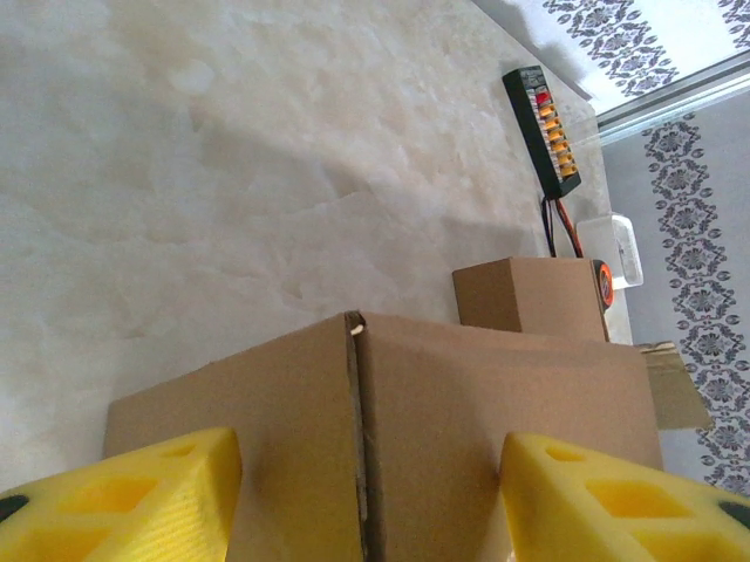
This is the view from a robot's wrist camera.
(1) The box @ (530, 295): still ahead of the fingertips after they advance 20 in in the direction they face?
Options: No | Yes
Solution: No
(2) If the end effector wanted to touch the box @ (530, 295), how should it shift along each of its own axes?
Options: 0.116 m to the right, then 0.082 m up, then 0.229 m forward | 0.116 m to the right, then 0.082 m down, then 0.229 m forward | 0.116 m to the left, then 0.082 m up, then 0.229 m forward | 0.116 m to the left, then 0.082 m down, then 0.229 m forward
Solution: 0.116 m to the right, then 0.082 m down, then 0.229 m forward
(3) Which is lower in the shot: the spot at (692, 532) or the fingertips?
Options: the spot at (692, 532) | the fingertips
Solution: the spot at (692, 532)
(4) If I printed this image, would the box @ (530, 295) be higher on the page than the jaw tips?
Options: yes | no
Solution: yes
